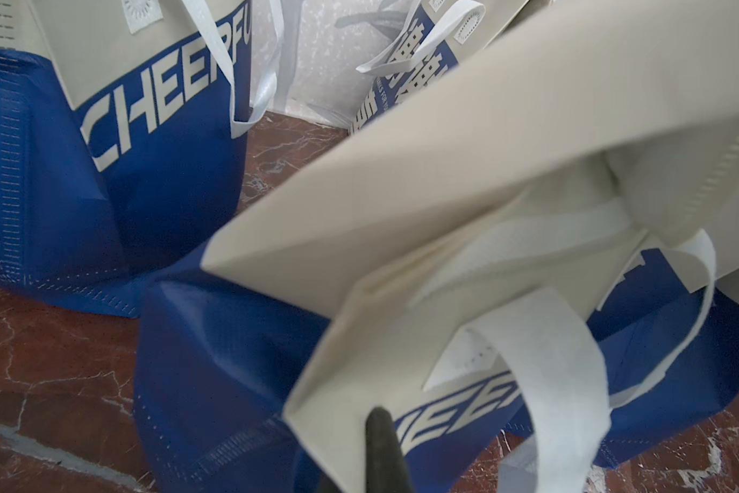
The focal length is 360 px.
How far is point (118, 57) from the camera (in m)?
0.165
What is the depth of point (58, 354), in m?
0.243
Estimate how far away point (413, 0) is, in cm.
49.9
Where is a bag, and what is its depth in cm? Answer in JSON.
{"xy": [19, 114], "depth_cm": 17.7}
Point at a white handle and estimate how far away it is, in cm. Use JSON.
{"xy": [463, 13], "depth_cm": 31.5}
